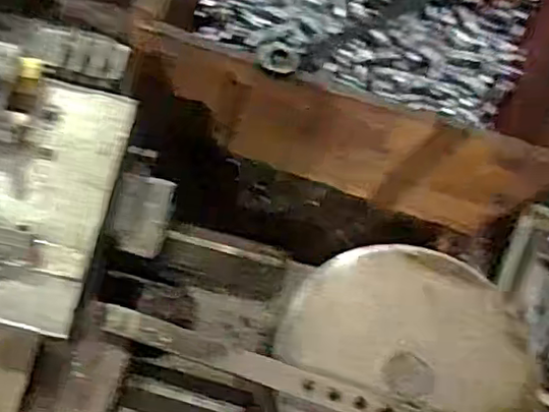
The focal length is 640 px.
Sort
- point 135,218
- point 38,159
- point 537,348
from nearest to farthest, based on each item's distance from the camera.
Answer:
point 38,159 → point 135,218 → point 537,348

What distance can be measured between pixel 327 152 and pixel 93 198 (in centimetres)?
25.7

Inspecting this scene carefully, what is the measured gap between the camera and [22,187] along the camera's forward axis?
0.42m

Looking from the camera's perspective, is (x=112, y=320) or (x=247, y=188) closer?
(x=112, y=320)

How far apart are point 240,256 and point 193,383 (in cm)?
10.7

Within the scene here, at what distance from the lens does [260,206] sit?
66.3cm

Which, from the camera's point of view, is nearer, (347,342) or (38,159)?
(38,159)

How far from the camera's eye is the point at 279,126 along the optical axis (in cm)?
60.7

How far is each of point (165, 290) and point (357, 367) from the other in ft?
0.52

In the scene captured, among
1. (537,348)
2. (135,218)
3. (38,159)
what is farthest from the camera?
(537,348)

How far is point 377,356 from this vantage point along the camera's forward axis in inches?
19.16

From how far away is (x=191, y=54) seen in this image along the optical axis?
21.80 inches

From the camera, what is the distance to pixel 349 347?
487mm

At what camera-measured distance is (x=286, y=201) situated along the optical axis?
667mm

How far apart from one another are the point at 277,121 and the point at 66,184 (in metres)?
0.23

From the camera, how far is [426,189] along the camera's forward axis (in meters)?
0.64

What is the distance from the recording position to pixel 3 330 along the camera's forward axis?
16.00 inches

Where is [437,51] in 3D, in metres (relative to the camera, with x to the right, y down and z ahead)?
(0.140, -0.136, 0.646)

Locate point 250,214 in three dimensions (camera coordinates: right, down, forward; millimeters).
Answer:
(-27, 10, 665)

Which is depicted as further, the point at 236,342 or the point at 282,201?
the point at 282,201

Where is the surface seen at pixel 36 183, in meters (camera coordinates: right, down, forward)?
(-0.165, -0.016, 0.422)

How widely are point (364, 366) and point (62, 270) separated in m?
0.23

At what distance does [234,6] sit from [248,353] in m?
0.37
